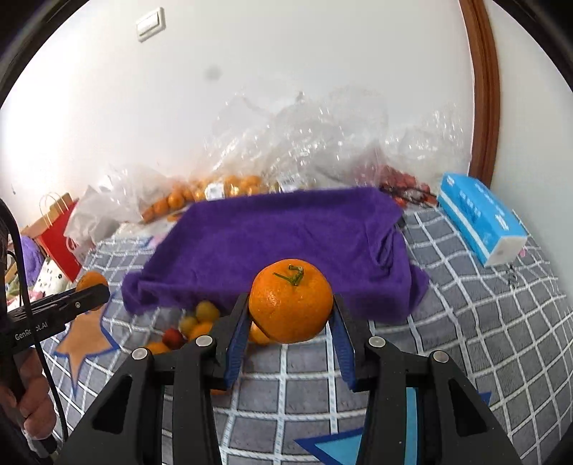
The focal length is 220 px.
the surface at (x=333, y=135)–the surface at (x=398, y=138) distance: 19.5 cm
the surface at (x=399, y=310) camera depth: 18.6 cm
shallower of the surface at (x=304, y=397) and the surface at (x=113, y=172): The surface at (x=304, y=397)
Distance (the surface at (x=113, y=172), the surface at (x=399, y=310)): 52.8 cm
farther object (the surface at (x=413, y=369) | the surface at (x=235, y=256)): The surface at (x=235, y=256)
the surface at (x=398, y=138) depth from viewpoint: 39.9 cm
